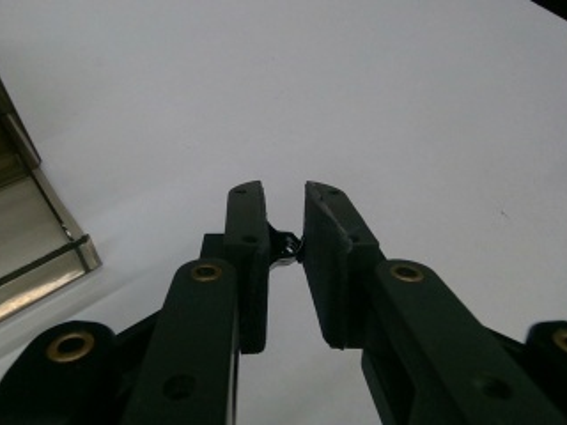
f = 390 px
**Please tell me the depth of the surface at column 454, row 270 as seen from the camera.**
0.212 meters.

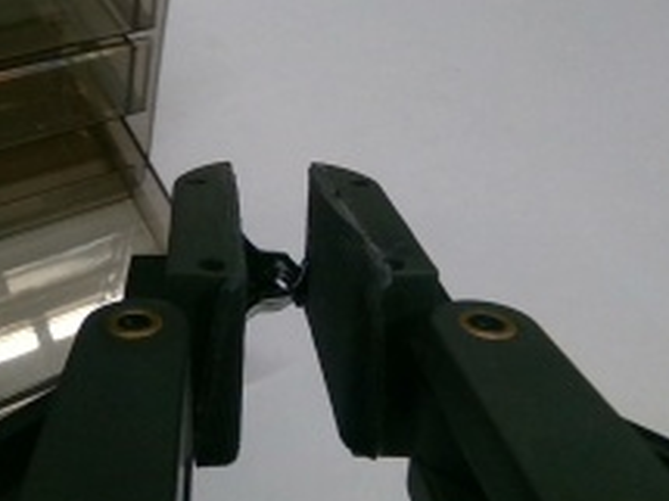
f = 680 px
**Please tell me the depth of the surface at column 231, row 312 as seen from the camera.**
0.083 meters.

